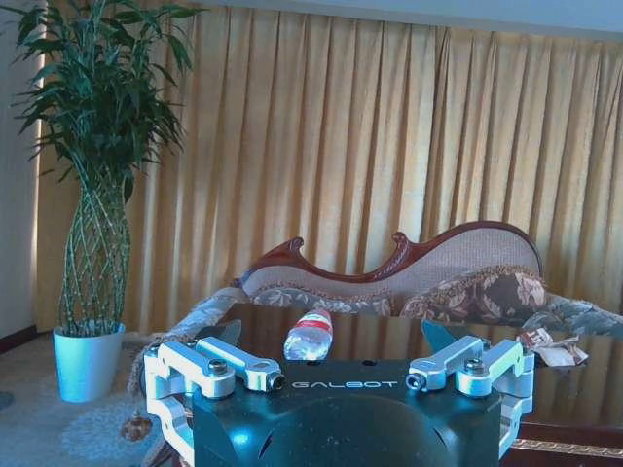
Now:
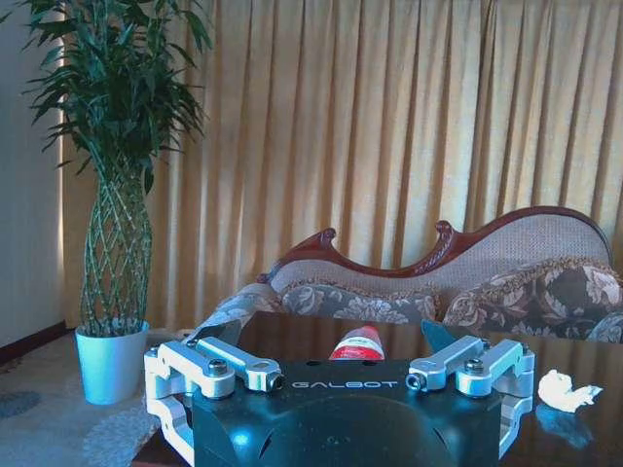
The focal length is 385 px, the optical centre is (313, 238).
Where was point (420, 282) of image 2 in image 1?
[378, 287]
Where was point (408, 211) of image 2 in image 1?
[370, 223]
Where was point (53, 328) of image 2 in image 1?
[24, 331]
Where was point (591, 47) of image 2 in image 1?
[528, 83]
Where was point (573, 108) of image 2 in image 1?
[514, 135]
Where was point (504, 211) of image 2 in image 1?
[455, 224]
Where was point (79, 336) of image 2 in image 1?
[57, 336]
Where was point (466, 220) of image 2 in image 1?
[422, 232]
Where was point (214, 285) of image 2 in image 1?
[188, 289]
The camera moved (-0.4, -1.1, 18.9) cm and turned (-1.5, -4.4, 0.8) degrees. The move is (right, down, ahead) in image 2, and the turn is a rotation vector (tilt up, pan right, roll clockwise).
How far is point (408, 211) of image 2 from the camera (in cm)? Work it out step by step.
Same point in image 1: (370, 223)
Lens distortion: small
With the camera's turn undone = (370, 223) rotated by (1.5, 4.4, -0.8) degrees = (400, 212)
Shift in x = 400 - 408 = -8 px, too small to triangulate
Depth by eye: about 242.2 cm
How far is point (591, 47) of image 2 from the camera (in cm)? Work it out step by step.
Same point in image 1: (528, 83)
Lens distortion: small
With the camera's turn undone = (528, 83) rotated by (1.5, 4.4, -0.8) degrees = (569, 60)
Shift in x = 569 - 591 = -22 px
Pixels from centre = 569 - 313 = 256 px
Depth = (focal length * move right - pixels from centre * move ahead) / shift = (385 * (-0.4) - 256 * 18.9) / (-22) = (-154 - 4838.4) / (-22) = -4992.4 / (-22) = 226.9 cm
